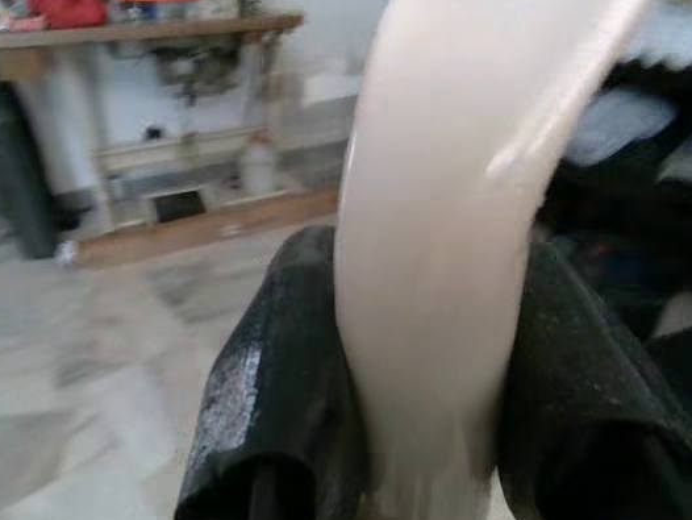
For the point at 28,502 versus the point at 332,331, closer to the camera is the point at 332,331.
For the point at 145,477 versus the point at 436,369, closer to the camera is the point at 436,369.
From where the picture was taken, the point at 375,373 is about 6.2 centimeters away.
From where the picture was taken, the point at 412,491 is about 6.6 centimeters away.
The camera is separated from the point at 403,364 by 6.0 centimeters.
The point at 436,369 lies at a distance from the point at 28,502 of about 115.9 centimeters.
The distance from the point at 403,364 to the point at 332,331 is 1.0 centimeters.
Measured point to point, the point at 145,477 and the point at 412,491 are 107.7 centimeters apart.
